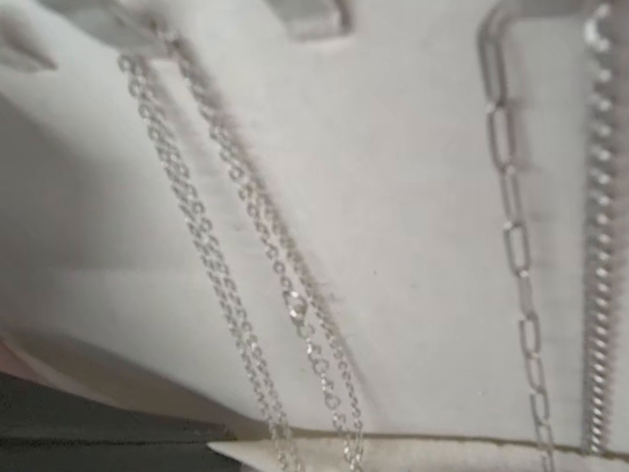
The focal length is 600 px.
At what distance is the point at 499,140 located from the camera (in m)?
0.07

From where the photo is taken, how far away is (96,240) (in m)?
0.13

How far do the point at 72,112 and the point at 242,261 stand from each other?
1.42 inches

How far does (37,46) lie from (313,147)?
0.133 feet

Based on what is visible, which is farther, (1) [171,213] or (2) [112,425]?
(2) [112,425]

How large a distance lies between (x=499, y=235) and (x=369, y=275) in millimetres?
24

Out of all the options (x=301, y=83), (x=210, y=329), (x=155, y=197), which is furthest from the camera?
(x=210, y=329)

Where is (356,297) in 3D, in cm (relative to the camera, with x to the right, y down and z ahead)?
(0.8, 1.0, 10.5)

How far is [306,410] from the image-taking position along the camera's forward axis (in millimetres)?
141

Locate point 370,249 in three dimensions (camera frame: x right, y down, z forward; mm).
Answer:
(9, 2, 94)

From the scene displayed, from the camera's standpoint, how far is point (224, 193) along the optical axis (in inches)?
3.84

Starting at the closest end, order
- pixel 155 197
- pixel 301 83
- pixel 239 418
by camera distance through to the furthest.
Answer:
pixel 301 83 → pixel 155 197 → pixel 239 418

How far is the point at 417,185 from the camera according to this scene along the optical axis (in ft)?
0.26

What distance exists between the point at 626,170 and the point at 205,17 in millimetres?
52

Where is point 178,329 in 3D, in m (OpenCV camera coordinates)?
(-0.031, 0.021, 0.141)

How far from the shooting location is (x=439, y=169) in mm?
76

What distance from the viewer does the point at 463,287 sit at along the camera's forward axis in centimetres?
9.3

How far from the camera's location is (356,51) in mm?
67

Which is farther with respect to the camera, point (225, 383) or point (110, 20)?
point (225, 383)

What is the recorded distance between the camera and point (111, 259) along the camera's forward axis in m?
0.13

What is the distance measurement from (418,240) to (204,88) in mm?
36

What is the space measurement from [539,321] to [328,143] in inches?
1.69

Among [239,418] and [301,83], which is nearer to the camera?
[301,83]
